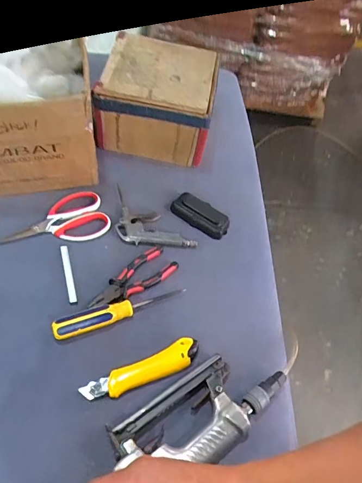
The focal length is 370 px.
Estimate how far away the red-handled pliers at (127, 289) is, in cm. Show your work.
Opposite edges: (86, 308), (177, 263)
Actual size across the view ≈ 15.9 cm
Size in pixels = √((177 - 86)² + (308 - 263)²) = 102 px
Depth = focal length × actual size / size in pixels = 370 × 15.9 / 102 = 57.7 cm
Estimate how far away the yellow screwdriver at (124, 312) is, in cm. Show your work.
Opposite edges: (52, 333), (185, 290)
Actual size across the view ≈ 20.3 cm
Size in pixels = √((185 - 52)² + (333 - 290)²) = 140 px
Depth = focal length × actual size / size in pixels = 370 × 20.3 / 140 = 53.6 cm
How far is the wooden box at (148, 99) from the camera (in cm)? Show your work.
Opposite edges: (93, 88), (211, 113)
Actual size across the view ≈ 24.4 cm
Size in pixels = √((211 - 93)² + (113 - 88)²) = 121 px
Depth = focal length × actual size / size in pixels = 370 × 24.4 / 121 = 74.6 cm
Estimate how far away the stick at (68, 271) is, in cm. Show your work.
Opposite edges: (63, 245), (73, 304)
Actual size across the view ≈ 9.3 cm
Size in pixels = √((73 - 63)² + (304 - 245)²) = 60 px
Depth = focal length × actual size / size in pixels = 370 × 9.3 / 60 = 57.4 cm
